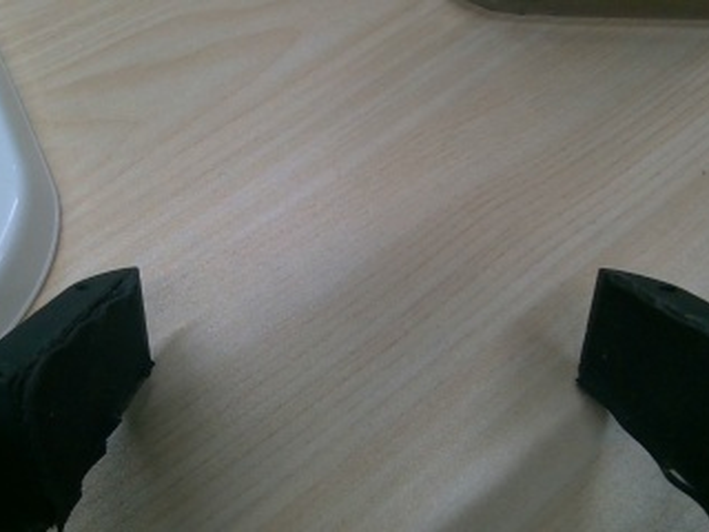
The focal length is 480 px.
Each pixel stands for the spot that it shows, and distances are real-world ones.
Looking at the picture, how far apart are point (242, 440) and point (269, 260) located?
4.0 cm

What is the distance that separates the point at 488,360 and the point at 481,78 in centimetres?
8.2

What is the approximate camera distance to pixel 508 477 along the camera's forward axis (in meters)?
0.094

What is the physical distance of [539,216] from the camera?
120mm

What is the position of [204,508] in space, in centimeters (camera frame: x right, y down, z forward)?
(-2.8, 4.6, 8.8)

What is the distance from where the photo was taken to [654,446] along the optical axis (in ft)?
0.245

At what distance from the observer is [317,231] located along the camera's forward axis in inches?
4.54

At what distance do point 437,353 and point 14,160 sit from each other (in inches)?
4.18

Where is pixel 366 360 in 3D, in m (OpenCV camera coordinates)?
(0.002, 0.020, 0.102)

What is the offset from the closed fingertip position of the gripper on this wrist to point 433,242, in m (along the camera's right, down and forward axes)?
(0.017, -0.013, 0.002)

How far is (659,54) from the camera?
14.7cm

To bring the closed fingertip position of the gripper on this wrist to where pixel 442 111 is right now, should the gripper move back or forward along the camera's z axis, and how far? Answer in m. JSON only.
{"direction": "forward", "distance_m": 0.020}

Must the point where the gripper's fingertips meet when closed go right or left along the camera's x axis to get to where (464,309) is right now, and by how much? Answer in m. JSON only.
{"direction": "right", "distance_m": 0.022}

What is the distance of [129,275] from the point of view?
0.274 feet

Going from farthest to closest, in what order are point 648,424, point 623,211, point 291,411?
1. point 623,211
2. point 291,411
3. point 648,424

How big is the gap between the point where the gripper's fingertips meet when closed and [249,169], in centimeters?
4.4

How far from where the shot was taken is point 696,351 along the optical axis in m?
0.067

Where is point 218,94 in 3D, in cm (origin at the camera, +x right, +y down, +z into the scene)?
(-3.8, -4.8, 13.3)

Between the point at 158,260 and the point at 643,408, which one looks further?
the point at 158,260

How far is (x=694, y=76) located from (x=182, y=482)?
0.170 meters

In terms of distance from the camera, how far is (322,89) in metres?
0.135

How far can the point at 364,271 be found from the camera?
11.1 centimetres

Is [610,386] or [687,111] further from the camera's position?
[687,111]

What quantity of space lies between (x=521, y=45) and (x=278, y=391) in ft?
0.401

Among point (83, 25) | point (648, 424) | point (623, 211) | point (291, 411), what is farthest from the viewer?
point (83, 25)

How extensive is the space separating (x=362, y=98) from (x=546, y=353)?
0.267ft

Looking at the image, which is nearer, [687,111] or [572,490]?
[572,490]
